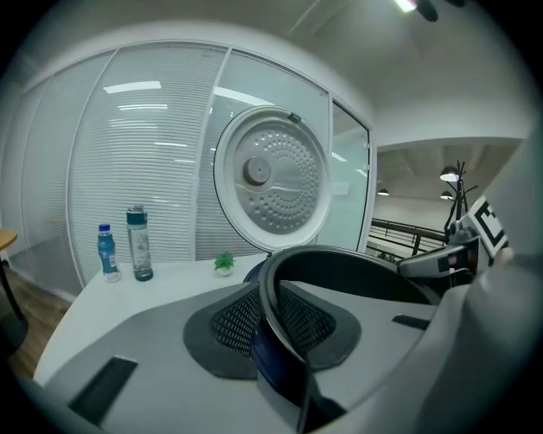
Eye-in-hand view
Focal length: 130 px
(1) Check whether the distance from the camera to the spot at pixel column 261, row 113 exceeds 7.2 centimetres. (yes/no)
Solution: yes
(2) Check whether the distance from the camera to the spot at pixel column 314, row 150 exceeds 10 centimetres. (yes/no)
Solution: yes
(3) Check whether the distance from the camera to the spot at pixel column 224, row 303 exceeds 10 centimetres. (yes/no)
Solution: no
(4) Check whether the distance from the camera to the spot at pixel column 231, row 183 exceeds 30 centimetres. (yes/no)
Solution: no
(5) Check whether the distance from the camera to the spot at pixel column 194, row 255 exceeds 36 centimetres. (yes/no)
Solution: yes
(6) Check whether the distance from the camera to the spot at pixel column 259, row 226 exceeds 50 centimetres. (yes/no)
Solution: no
